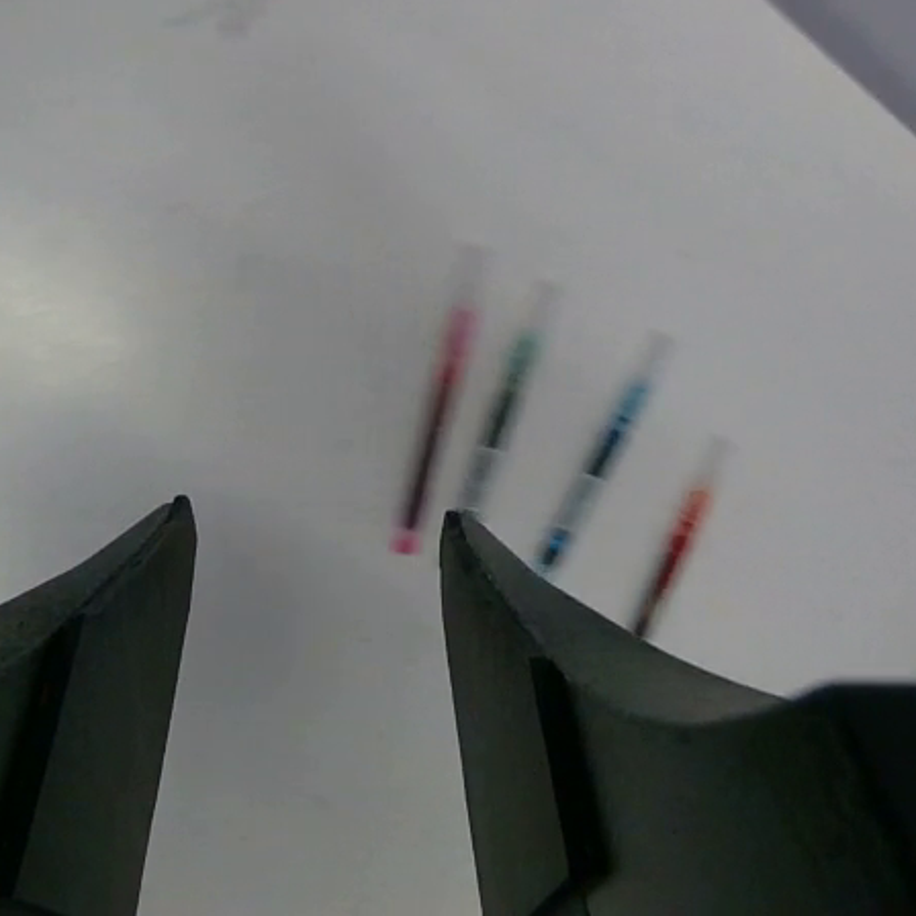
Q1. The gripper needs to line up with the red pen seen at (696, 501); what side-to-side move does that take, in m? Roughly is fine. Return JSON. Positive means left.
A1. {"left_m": -0.18}

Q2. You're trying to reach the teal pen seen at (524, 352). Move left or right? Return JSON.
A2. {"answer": "right"}

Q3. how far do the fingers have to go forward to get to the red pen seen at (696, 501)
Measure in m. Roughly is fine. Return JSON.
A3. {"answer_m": 0.16}

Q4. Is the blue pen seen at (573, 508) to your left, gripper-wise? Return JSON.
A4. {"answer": false}

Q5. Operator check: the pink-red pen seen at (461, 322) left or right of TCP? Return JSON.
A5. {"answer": "right"}

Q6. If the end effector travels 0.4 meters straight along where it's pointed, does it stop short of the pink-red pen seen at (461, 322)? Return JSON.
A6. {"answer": false}

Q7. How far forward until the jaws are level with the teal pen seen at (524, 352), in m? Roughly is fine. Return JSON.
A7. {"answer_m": 0.19}

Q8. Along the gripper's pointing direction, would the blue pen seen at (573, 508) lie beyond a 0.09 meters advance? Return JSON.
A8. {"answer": true}

